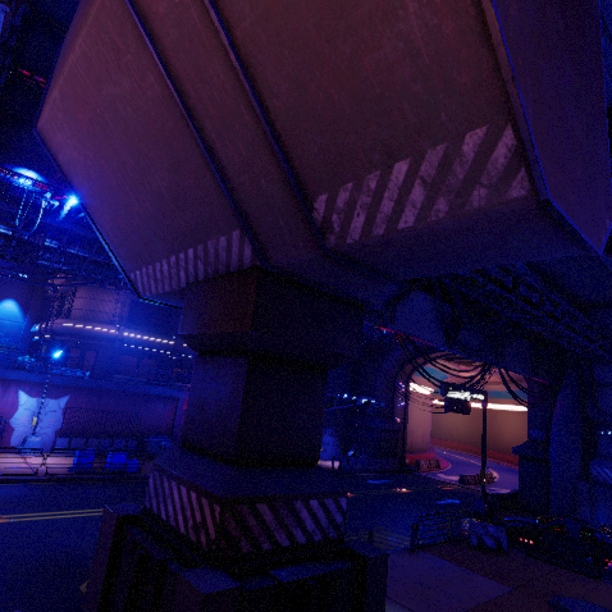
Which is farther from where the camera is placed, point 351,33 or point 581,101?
point 581,101

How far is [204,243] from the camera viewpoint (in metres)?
7.85

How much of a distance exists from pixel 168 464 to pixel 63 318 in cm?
3184

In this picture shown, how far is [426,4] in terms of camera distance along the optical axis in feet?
12.0

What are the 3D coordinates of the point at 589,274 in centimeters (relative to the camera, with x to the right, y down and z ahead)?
(1339, -152, 2011)

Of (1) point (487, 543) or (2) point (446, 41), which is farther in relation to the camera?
(1) point (487, 543)

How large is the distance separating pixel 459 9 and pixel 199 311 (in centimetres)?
657

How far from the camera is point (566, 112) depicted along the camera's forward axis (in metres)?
4.55

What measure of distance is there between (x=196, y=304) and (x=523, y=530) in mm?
18415

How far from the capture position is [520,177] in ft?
13.1

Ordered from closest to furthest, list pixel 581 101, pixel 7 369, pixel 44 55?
pixel 581 101
pixel 44 55
pixel 7 369

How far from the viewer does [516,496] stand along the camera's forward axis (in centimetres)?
2990

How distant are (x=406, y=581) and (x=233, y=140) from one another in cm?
1441

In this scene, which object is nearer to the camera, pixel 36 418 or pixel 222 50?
pixel 222 50

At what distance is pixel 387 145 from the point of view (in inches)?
180

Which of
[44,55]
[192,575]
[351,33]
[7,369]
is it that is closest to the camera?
[351,33]

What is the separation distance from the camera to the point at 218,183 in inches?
262

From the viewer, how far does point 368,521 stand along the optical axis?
2079 centimetres

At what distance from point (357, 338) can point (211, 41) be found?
5972 mm

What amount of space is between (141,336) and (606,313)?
108 ft

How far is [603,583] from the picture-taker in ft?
54.0

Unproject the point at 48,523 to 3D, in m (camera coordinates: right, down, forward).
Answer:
(-9.28, 7.76, 14.46)

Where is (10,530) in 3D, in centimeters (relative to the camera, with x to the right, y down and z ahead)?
(-982, 744, 1334)
